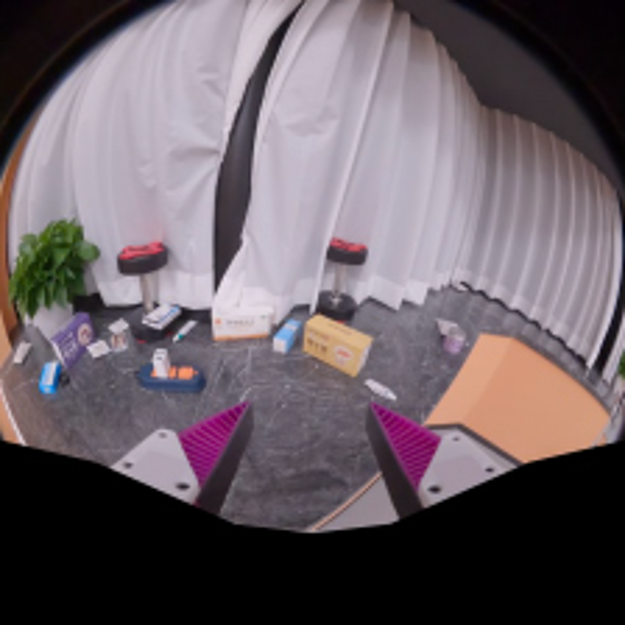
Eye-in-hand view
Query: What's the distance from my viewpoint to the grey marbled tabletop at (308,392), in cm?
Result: 57
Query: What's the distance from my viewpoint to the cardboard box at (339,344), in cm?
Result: 62
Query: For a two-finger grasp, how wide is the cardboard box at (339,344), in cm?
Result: 11
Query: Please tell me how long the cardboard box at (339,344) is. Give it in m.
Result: 0.18
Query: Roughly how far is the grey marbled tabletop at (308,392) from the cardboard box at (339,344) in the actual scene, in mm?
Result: 145
